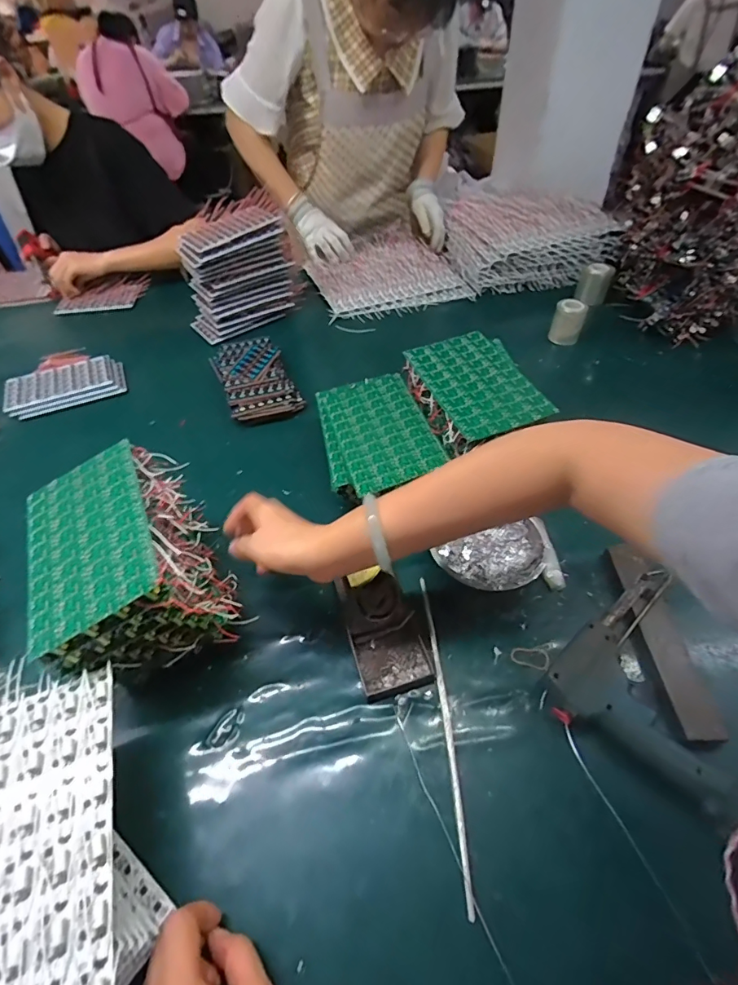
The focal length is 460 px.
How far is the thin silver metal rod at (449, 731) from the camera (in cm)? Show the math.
Edge pixels: (422, 578), (471, 923)
Real size ~ 31.6 cm
Size in the image = sqrt((471 - 422)**2 + (923 - 578)**2) = 348 px
Distance = focal length * real size / size in the image = 460 * 31.6 / 348 = 41.8 cm
